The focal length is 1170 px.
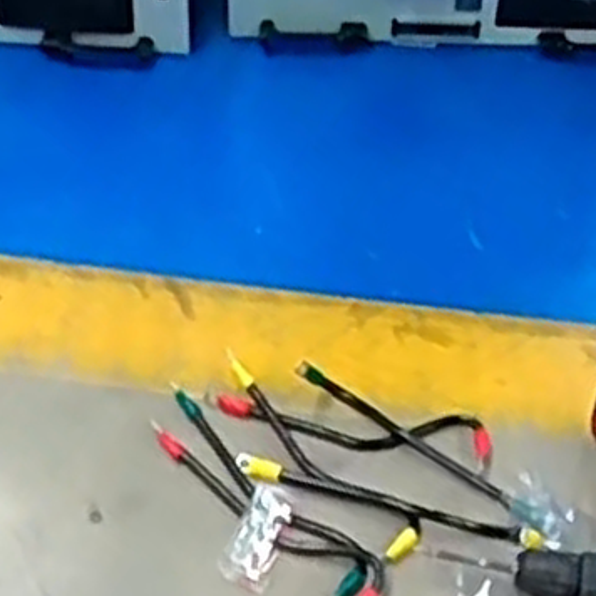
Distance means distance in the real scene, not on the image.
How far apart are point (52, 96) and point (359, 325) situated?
0.57 m

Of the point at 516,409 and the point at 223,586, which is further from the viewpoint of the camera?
the point at 516,409

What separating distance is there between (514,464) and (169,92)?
2.310 feet

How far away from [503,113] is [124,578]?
798mm

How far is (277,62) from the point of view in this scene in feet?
4.83

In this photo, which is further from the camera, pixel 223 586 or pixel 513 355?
pixel 513 355

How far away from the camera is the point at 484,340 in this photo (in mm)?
1117

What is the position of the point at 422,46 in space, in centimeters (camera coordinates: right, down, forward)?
(15.8, -31.9, 146.6)

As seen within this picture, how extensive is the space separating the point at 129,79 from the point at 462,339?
58.9cm

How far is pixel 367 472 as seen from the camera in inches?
39.48

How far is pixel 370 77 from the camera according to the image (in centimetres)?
147.2

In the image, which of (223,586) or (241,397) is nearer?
(223,586)

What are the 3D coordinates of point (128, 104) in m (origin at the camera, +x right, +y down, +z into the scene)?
(-0.214, -0.244, 1.469)

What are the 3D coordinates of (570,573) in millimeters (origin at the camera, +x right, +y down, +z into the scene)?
(204, 205, 895)

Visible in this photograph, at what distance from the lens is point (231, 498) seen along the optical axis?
3.247 ft

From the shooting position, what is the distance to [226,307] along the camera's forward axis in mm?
1151

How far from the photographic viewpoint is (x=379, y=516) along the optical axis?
971mm

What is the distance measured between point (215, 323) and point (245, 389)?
9.6 centimetres

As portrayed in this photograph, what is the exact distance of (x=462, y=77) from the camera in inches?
57.78

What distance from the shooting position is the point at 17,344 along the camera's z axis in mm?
1116

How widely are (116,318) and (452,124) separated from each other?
55.9 centimetres
